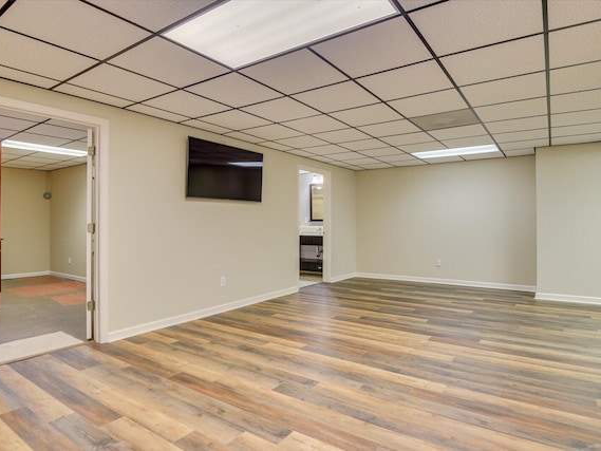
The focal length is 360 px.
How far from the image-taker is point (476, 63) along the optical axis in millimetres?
2564

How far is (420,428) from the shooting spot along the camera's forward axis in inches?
80.5

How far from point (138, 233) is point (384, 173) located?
5201 mm

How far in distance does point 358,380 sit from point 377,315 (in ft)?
6.45

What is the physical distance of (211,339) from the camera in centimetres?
361

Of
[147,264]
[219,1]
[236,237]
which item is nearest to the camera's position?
[219,1]

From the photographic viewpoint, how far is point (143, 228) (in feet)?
12.7

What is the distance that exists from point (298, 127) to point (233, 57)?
1.82 meters

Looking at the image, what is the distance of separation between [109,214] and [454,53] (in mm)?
3281

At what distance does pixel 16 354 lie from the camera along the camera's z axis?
321 centimetres

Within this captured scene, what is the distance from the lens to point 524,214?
20.2 ft

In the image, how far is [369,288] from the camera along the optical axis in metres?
6.40

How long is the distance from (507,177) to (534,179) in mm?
407

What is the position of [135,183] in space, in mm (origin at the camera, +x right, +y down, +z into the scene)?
(-1700, -436, 3779)

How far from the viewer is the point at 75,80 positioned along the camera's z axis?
291cm

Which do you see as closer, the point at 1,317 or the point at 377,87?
the point at 377,87

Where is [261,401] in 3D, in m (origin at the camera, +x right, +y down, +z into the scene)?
(-0.25, 1.14, 2.35)

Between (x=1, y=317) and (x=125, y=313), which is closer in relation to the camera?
(x=125, y=313)

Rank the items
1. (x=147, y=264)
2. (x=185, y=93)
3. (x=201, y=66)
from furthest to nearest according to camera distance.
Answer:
(x=147, y=264) > (x=185, y=93) > (x=201, y=66)

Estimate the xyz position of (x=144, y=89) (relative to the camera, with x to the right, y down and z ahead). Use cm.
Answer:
(-131, -115, 308)

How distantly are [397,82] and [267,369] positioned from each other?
2.51 m

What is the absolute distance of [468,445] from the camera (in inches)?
73.8

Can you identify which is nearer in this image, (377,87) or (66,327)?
(377,87)
